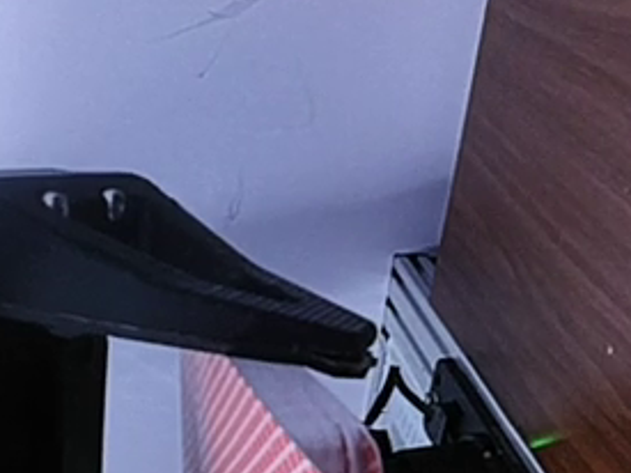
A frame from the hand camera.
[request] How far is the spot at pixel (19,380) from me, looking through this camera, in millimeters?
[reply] 162
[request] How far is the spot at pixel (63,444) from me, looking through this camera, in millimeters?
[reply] 181
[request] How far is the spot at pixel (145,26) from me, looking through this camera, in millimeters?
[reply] 509
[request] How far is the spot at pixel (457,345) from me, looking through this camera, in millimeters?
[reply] 545
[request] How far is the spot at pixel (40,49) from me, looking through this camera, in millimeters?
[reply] 501
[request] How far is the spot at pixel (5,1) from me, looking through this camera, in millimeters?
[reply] 479
